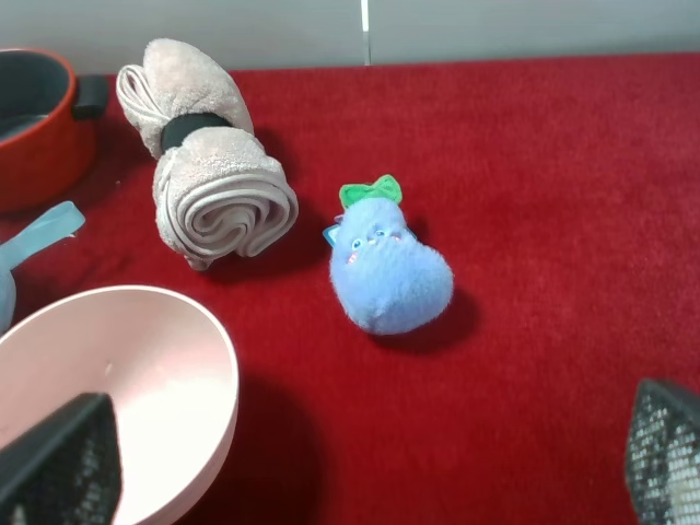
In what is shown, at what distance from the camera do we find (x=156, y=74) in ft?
1.640

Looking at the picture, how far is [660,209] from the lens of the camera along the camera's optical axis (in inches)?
19.97

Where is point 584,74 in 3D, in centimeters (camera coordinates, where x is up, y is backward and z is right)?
(18.1, -62.7, 22.2)

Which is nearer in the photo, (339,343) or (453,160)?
(339,343)

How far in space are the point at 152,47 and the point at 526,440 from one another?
1.289ft

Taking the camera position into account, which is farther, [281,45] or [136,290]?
[281,45]

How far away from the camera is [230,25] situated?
658 millimetres

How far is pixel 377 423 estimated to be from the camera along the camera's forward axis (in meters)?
0.406

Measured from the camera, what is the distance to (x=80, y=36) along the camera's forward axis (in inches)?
26.38

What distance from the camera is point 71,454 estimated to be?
3.81 inches

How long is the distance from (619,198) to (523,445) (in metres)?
0.230

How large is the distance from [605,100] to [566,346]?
27.7cm

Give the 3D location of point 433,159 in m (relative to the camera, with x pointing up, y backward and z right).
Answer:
(0.092, -0.562, 0.073)

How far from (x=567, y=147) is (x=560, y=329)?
0.191 metres

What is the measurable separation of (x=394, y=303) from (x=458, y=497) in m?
0.118

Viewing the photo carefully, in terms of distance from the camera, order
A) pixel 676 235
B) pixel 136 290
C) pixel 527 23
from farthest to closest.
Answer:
pixel 527 23, pixel 676 235, pixel 136 290

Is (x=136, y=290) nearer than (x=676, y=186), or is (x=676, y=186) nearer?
(x=136, y=290)

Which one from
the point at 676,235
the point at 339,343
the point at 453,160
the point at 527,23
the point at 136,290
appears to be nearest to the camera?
the point at 136,290

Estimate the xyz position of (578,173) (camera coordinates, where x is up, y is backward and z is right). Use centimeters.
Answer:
(7.6, -54.0, 18.7)

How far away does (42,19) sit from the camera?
657mm

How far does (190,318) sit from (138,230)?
0.555ft

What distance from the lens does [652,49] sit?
0.674 m

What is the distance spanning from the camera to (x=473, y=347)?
0.437m
